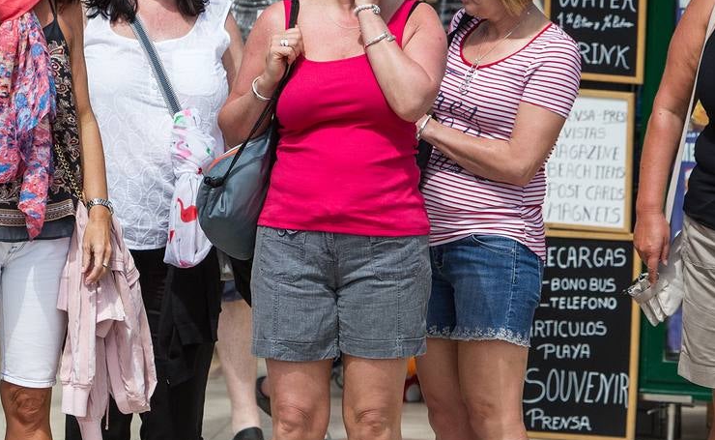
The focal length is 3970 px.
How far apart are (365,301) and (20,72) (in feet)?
3.61

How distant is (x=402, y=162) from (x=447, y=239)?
380 mm

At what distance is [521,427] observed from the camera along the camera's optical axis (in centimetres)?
1047

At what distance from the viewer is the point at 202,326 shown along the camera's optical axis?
11.3m

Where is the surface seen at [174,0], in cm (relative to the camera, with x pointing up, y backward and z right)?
(63, -1147, -53)

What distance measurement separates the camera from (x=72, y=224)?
34.1 feet

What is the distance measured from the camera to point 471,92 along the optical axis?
10353 mm

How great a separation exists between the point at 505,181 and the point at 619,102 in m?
5.23

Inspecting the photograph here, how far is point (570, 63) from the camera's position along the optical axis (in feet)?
33.9

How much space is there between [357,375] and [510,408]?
0.56 metres

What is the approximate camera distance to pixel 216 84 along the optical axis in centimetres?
1136

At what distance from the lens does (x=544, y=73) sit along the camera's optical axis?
10252 millimetres

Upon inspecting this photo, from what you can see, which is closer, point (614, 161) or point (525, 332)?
point (525, 332)

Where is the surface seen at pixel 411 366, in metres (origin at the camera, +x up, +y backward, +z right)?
(-0.63, -16.91, 0.23)

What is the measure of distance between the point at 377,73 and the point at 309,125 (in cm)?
33

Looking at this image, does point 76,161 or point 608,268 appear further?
point 608,268

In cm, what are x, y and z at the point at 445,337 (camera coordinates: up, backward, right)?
(-31, -1041, 23)

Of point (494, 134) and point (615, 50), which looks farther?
point (615, 50)

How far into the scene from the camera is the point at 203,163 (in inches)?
440

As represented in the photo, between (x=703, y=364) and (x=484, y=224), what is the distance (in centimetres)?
77

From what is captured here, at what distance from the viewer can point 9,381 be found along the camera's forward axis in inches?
406
